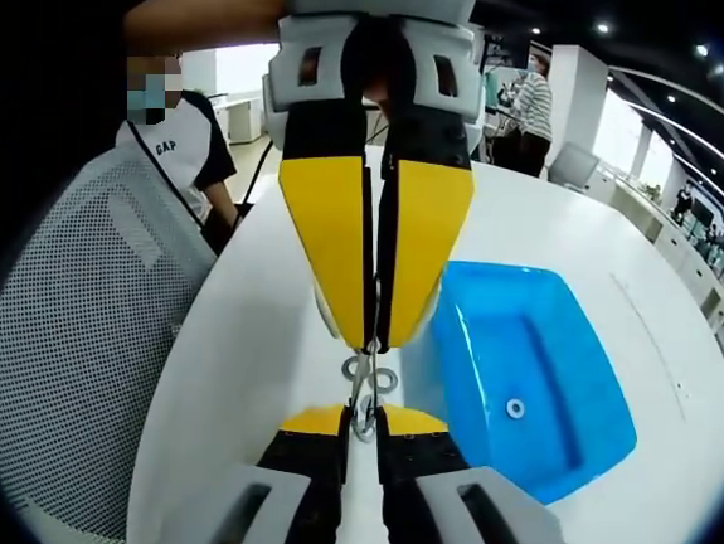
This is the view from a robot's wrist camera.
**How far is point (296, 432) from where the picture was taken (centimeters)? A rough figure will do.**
8cm

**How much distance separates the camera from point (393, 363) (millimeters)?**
179mm

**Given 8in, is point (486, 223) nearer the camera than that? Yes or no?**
no

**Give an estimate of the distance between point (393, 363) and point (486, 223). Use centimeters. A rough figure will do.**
27cm

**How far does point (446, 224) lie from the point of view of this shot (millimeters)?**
62mm

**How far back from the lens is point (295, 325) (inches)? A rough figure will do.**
8in

